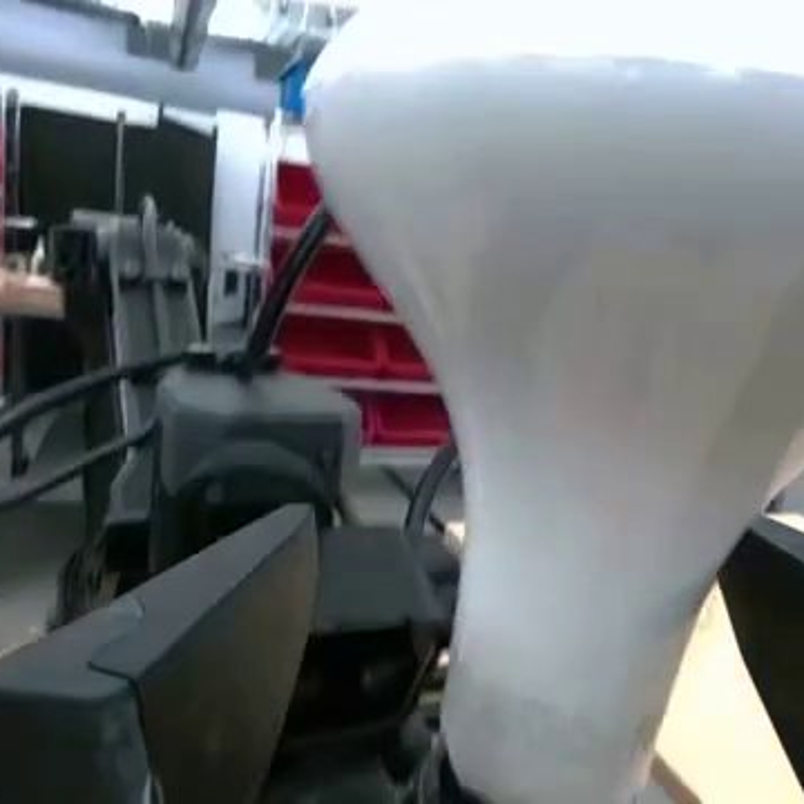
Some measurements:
How far must the end effector travel sideways and vertically to aim directly at the bulb in cm? -> For a straight-on approach to the bulb, shift the end effector 1.3 centimeters to the right and 4.9 centimeters up.
Please report the distance between the lens and the bulb. I need it in cm. -> The bulb appears at a camera distance of 6.5 centimeters.
